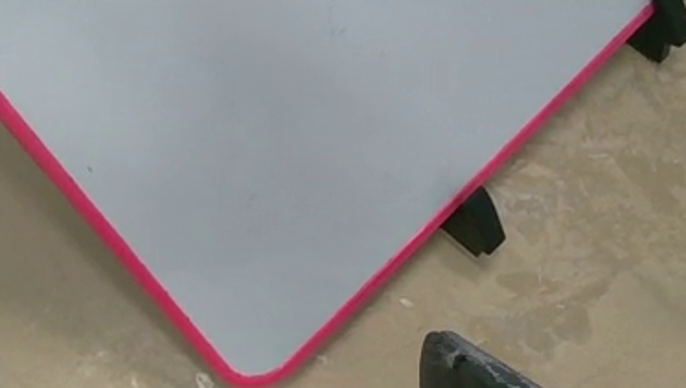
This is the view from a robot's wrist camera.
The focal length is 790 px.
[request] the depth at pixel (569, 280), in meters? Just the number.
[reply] 0.388
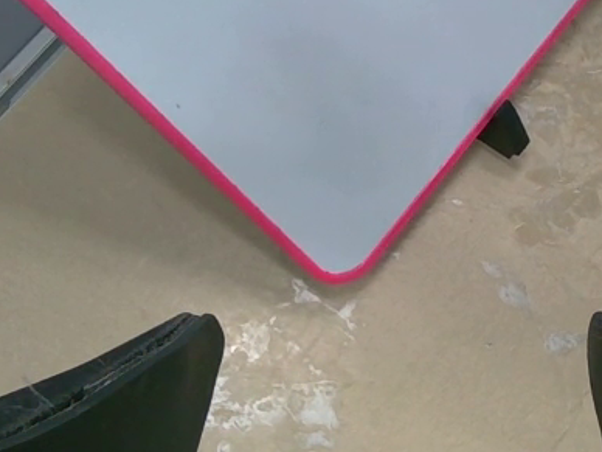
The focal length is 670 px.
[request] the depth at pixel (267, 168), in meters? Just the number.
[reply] 0.304
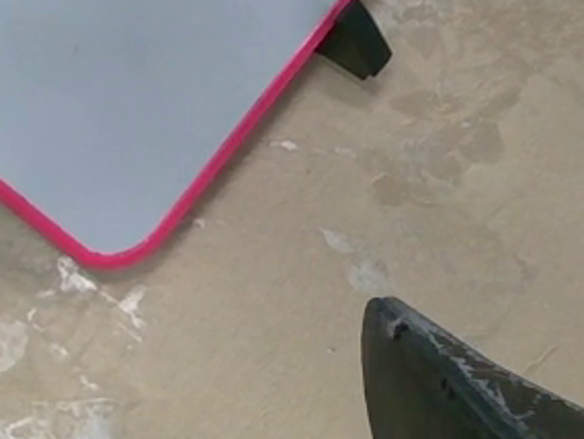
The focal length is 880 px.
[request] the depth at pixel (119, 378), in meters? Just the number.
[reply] 0.331
